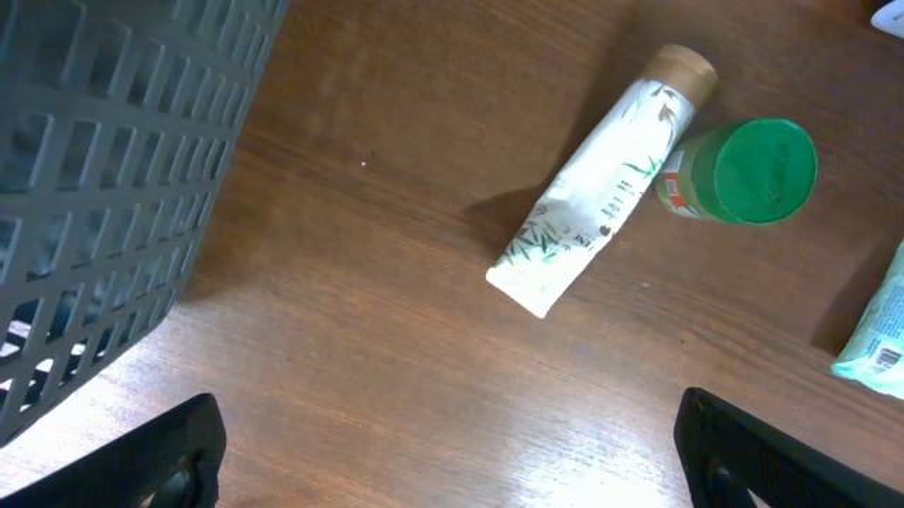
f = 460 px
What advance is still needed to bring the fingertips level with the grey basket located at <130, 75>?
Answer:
119 millimeters
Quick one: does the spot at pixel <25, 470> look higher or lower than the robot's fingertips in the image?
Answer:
lower
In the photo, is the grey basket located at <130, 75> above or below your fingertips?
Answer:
above
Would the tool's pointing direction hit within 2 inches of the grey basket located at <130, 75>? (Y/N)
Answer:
N
